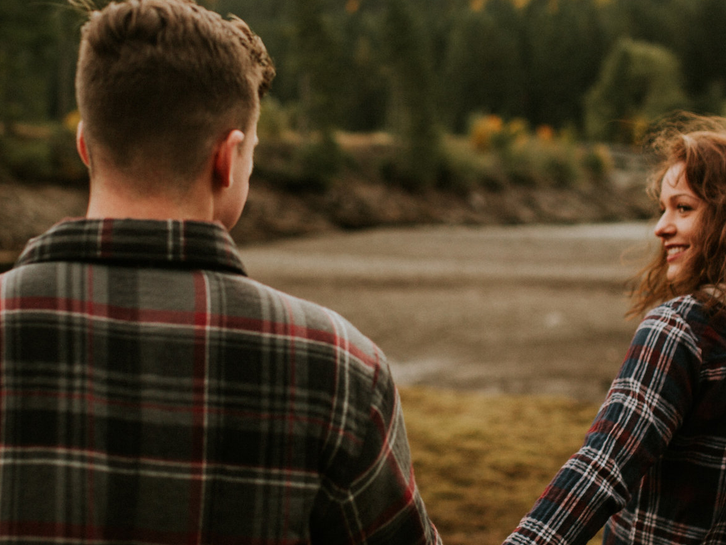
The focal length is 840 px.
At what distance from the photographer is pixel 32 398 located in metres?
1.18

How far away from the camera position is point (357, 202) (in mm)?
44191

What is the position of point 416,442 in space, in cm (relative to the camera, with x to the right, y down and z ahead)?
(41, 129, 652)

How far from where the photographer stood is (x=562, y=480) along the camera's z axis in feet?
5.85

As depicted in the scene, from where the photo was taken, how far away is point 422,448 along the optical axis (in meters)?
6.37

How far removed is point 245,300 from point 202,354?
103mm

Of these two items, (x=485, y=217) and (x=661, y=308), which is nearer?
(x=661, y=308)

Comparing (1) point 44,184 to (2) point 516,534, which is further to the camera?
(1) point 44,184

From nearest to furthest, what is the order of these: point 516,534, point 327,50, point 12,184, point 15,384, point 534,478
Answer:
point 15,384
point 516,534
point 534,478
point 12,184
point 327,50

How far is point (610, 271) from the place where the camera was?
78.1 feet

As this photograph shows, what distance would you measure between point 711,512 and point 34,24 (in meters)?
40.8

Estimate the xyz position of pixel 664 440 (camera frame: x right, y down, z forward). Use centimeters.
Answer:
(63, 35, 180)

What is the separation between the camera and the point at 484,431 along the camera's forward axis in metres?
6.83

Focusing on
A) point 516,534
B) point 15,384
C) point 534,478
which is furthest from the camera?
point 534,478

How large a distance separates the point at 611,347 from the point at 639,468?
34.5ft

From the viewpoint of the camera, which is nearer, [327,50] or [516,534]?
[516,534]

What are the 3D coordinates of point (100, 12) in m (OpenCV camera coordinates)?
(-0.43, -0.42, 1.33)

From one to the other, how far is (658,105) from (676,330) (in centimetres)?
7413

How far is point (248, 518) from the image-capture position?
4.13ft

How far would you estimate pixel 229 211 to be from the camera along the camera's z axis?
56.0 inches

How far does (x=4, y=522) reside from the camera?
1183 mm

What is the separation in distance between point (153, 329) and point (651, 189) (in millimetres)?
1667

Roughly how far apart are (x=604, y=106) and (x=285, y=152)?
3972cm
